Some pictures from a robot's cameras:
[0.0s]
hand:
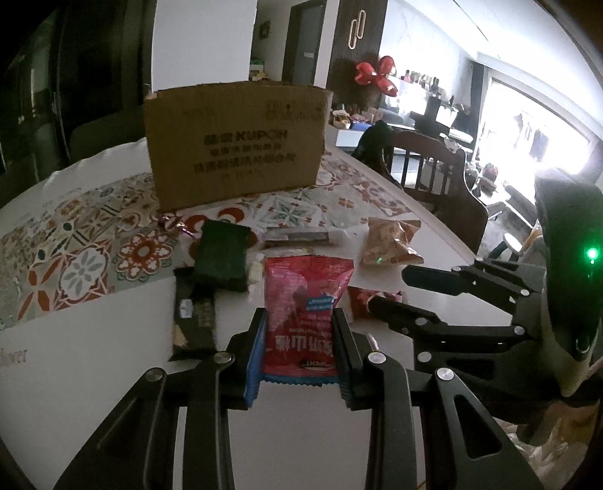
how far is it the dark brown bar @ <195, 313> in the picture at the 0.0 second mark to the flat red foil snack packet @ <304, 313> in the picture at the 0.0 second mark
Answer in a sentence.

The vector from the dark brown bar @ <195, 313> in the picture at the 0.0 second mark to the flat red foil snack packet @ <304, 313> in the picture at the 0.0 second mark has a length of 10.3 cm.

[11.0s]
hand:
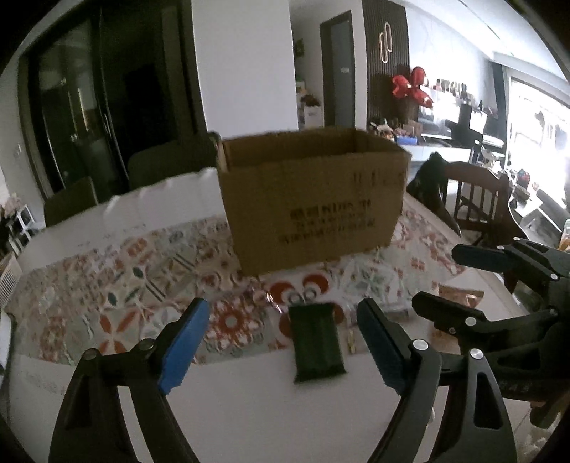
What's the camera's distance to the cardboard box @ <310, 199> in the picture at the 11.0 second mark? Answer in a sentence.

Measured from the camera, the cardboard box @ <310, 199> in the picture at the 11.0 second mark is 23.1 cm away.

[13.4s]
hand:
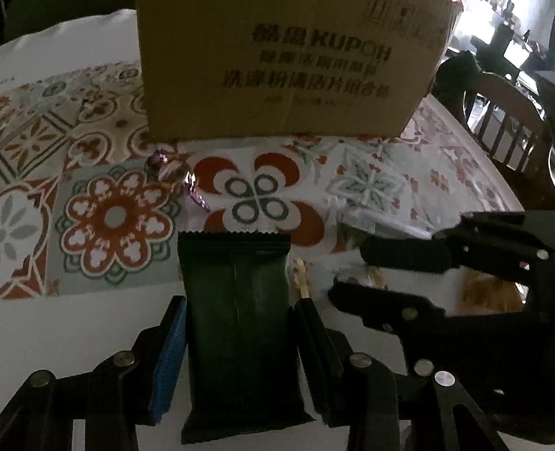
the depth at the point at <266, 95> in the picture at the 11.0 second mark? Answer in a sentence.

The point at <266, 95> in the picture at the 11.0 second mark appears at a camera distance of 114.2 cm.

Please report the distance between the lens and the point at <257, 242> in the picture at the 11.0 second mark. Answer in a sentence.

The point at <257, 242> in the picture at the 11.0 second mark sits 25.4 cm from the camera.

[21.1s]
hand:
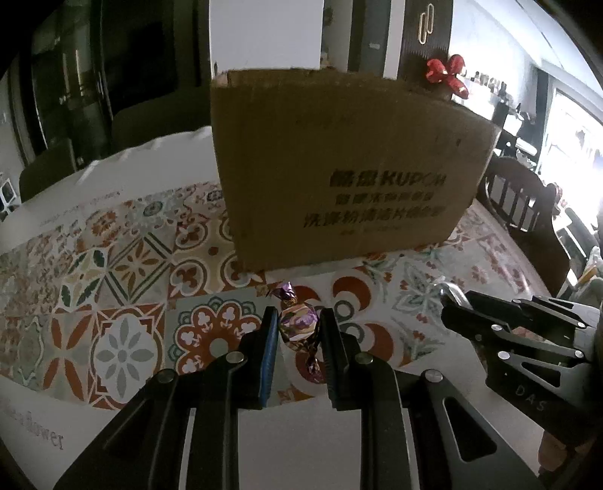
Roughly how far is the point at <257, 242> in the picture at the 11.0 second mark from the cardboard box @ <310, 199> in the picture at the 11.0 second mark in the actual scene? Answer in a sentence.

The point at <257, 242> in the picture at the 11.0 second mark and the cardboard box @ <310, 199> in the picture at the 11.0 second mark are 7.8 cm apart.

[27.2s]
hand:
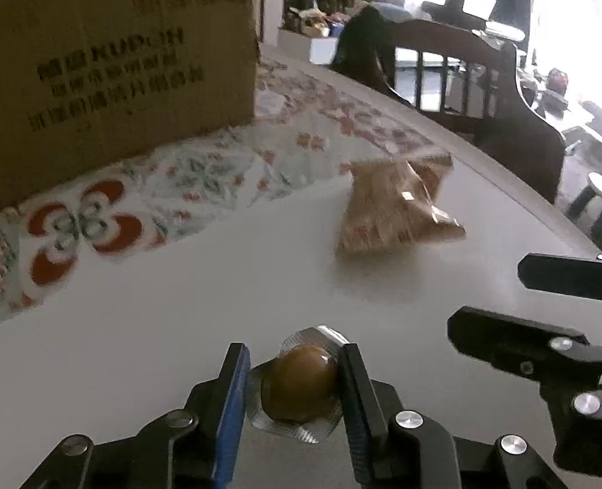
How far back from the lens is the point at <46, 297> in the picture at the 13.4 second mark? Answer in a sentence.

Judging by eye, the point at <46, 297> in the picture at the 13.4 second mark is 12.2 cm from the camera.

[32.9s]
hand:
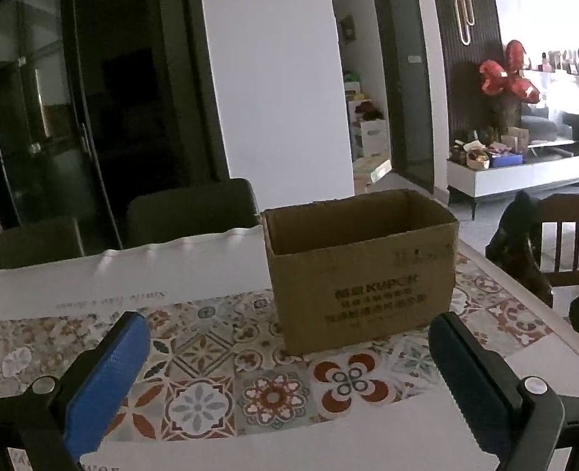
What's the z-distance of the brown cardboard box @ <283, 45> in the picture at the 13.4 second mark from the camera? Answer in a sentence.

The estimated depth of the brown cardboard box @ <283, 45> in the picture at the 13.4 second mark from the camera is 15.9 cm.

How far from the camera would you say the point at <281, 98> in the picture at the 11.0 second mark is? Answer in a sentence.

Along the camera's viewing axis, the point at <281, 98> in the picture at the 11.0 second mark is 117.7 cm out.

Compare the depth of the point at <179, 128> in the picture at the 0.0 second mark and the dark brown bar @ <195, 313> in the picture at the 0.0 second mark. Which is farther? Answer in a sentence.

Of the point at <179, 128> in the picture at the 0.0 second mark and the dark brown bar @ <195, 313> in the picture at the 0.0 second mark, the more remote from the camera is the point at <179, 128> in the picture at the 0.0 second mark.

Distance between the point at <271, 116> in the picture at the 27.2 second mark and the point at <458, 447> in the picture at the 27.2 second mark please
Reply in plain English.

Straight-line distance, the point at <271, 116> in the picture at the 27.2 second mark to the point at <458, 447> in the picture at the 27.2 second mark: 29.5 cm.

